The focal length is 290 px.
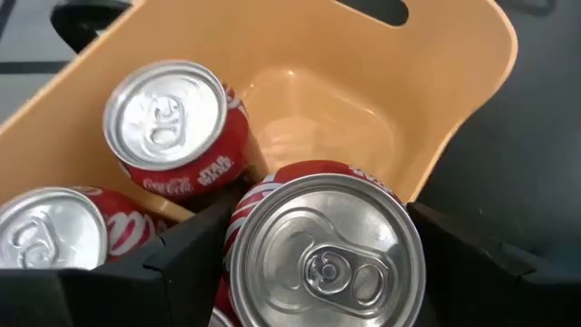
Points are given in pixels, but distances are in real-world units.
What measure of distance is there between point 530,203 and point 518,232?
27 millimetres

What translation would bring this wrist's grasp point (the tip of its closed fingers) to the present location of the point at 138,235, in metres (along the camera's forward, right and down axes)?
(0.007, -0.072, 0.009)

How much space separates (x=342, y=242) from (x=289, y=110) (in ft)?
0.637

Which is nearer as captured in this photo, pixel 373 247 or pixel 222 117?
pixel 373 247

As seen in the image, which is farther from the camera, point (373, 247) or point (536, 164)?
point (536, 164)

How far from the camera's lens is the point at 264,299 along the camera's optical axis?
0.077 meters

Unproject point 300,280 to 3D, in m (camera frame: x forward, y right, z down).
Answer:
(0.079, 0.002, 0.030)

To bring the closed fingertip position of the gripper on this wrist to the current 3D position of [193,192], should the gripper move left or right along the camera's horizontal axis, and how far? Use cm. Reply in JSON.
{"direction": "left", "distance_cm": 5.4}

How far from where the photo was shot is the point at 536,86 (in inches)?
10.42

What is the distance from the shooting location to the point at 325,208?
8.3cm

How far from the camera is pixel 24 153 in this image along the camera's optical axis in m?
0.136

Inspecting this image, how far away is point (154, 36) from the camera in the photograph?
0.562 ft

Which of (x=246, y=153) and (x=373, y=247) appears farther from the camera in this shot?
(x=246, y=153)

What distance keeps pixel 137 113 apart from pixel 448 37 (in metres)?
0.179

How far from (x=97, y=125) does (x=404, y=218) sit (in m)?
0.162

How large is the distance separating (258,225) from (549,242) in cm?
24.7

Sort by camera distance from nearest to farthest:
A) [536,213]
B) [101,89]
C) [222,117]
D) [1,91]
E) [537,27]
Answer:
1. [222,117]
2. [101,89]
3. [536,213]
4. [537,27]
5. [1,91]

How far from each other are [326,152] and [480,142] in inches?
5.18

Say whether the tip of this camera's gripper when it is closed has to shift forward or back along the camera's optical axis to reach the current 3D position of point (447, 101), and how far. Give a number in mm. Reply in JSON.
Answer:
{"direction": "forward", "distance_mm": 82}

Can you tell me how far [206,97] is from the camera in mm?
129

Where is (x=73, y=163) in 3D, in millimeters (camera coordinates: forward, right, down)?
(156, -117, -2)

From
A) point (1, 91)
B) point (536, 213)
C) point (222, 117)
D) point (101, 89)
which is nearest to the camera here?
point (222, 117)

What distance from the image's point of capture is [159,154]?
12.0cm

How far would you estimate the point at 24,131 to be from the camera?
0.441 ft

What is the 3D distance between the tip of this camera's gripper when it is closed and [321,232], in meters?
0.028

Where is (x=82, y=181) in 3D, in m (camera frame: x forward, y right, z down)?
(0.162, -0.117, 0.008)

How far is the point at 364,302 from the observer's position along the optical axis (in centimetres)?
7.8
